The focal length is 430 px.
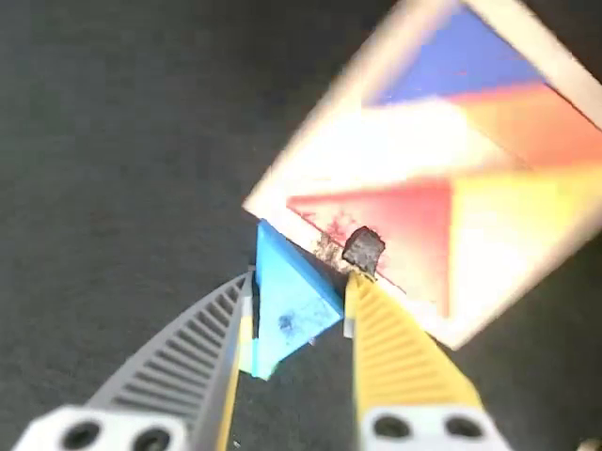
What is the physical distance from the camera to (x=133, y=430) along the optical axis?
71mm

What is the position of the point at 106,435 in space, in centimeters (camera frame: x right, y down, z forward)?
(-3.0, 3.5, 7.0)

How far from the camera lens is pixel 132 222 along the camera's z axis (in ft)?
0.616

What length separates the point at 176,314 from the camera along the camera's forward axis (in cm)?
20.8

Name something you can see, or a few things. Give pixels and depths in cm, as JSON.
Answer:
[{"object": "square wooden tray", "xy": [324, 127], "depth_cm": 16.3}, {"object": "large red triangle", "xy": [376, 221], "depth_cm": 18.1}]

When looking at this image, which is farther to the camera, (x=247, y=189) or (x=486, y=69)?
(x=247, y=189)

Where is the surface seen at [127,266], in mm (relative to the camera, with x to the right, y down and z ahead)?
(-75, 21, 197)

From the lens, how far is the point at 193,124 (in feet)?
0.553

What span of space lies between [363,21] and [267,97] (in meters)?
0.043

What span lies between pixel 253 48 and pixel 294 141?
0.037 metres

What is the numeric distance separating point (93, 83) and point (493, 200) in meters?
0.165

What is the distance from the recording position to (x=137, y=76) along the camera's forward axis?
0.162 m

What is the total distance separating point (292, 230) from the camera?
0.594 ft

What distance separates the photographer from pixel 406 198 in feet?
0.578

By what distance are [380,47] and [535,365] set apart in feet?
0.568

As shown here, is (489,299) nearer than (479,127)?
No

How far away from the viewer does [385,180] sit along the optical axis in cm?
17.4
